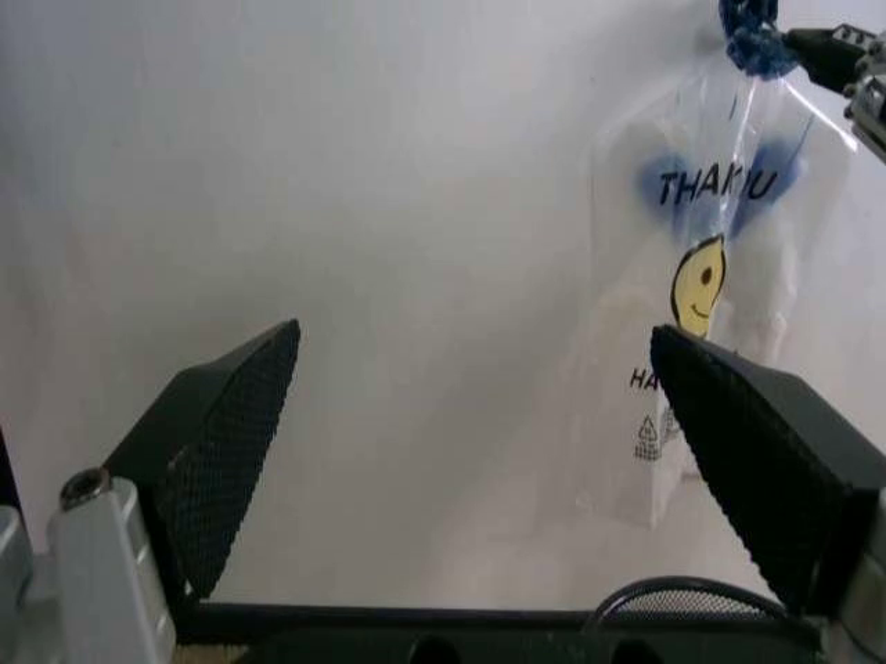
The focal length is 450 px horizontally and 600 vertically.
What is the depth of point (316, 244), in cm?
48.7
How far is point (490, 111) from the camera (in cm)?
45.7
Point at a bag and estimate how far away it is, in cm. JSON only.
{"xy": [717, 180], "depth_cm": 47.8}
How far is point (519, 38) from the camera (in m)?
0.440
